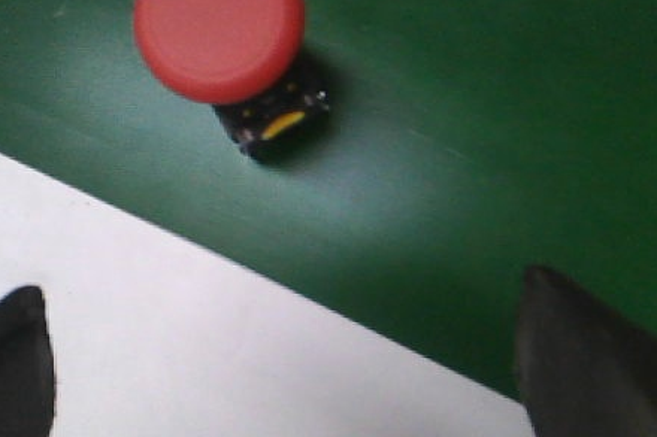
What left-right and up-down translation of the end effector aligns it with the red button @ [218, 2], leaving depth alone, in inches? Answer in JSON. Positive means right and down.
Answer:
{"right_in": -0.6, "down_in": -1.6}
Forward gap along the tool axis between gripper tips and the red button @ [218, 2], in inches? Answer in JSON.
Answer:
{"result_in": 2.6}
